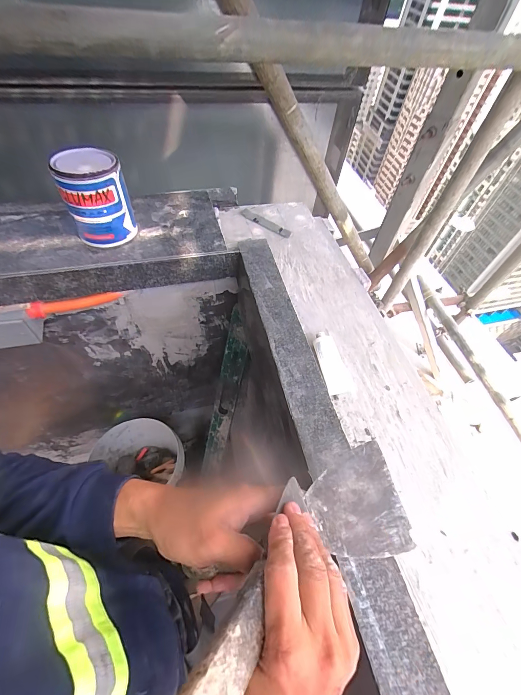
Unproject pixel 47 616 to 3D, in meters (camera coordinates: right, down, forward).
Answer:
(-0.140, 0.178, 0.203)

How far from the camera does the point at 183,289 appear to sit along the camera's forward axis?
65.5 cm

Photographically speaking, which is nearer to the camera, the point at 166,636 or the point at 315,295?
the point at 166,636

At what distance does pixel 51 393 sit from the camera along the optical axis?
2.802 feet

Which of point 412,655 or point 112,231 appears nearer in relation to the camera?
point 412,655

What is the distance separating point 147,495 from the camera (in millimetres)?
273

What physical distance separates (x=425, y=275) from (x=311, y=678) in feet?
4.689

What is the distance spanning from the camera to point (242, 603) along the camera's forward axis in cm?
19.7

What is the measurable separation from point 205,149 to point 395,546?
1.019 meters

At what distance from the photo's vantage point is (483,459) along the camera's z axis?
1420 mm

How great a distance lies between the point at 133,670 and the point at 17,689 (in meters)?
0.093

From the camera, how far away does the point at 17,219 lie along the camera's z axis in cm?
57.2

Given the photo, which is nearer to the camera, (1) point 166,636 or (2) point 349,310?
(1) point 166,636

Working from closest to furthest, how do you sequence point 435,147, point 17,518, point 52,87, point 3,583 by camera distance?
1. point 3,583
2. point 17,518
3. point 52,87
4. point 435,147

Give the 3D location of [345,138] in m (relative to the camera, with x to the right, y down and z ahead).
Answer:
(0.251, -0.615, 0.907)

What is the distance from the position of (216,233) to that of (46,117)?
480 millimetres

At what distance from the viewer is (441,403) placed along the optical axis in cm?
151.8

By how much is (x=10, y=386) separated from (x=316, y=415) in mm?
806

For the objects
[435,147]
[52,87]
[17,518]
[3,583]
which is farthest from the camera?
[435,147]

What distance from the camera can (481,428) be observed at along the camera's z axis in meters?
1.436

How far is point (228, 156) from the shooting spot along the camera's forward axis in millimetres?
951

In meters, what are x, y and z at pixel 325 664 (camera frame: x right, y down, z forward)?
(0.038, 0.186, 0.180)

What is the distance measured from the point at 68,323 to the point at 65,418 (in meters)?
0.471
